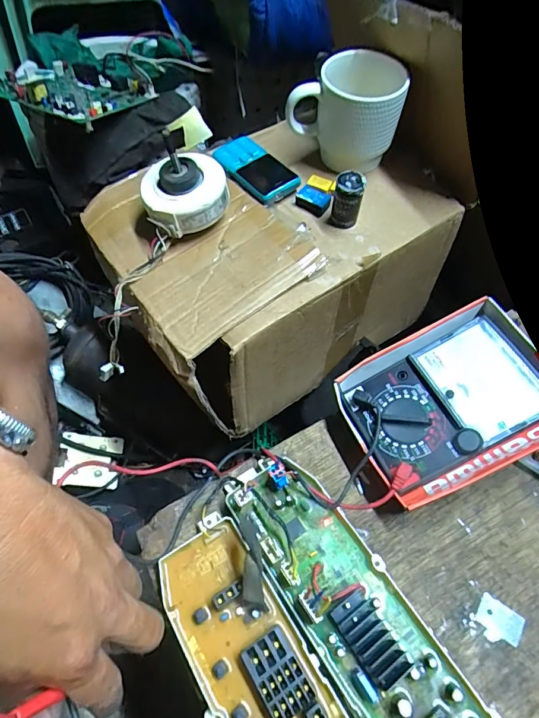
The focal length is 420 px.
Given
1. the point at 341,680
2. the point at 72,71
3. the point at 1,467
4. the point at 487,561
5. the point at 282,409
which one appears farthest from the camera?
the point at 72,71

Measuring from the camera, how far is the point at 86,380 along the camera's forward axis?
0.641 meters

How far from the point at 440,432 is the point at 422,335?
8.6 cm

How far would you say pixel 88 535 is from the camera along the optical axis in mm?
220

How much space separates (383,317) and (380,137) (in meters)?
0.213

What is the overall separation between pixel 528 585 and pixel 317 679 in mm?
181

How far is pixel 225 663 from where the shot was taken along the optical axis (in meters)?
0.292

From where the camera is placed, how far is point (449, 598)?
0.326m

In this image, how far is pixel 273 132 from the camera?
56.3 centimetres

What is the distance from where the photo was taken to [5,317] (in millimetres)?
304

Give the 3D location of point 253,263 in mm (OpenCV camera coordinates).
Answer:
(-17, -97, 430)

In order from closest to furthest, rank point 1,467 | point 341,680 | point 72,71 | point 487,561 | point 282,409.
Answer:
point 1,467 → point 341,680 → point 487,561 → point 282,409 → point 72,71

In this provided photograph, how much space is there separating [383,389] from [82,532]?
260 mm

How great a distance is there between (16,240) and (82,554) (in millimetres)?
714

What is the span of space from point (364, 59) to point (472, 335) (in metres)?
0.317

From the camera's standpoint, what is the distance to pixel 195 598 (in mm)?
314

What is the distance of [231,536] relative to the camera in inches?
13.32

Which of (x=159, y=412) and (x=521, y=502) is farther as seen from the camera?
(x=159, y=412)

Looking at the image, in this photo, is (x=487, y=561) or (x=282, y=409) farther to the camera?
(x=282, y=409)

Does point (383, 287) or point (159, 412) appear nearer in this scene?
point (383, 287)

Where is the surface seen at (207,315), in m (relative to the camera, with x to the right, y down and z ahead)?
(-0.060, -0.042, 0.409)

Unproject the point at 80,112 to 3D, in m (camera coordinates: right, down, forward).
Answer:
(-0.236, -0.308, 0.527)

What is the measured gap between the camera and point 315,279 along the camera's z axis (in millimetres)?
422
